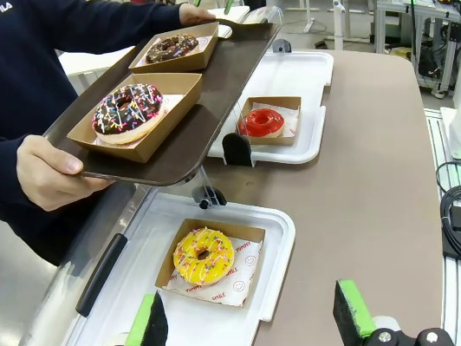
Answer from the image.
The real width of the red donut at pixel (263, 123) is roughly 8.0 cm.
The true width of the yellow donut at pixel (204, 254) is 9.0 cm.
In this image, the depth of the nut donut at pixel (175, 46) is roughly 46.6 cm.
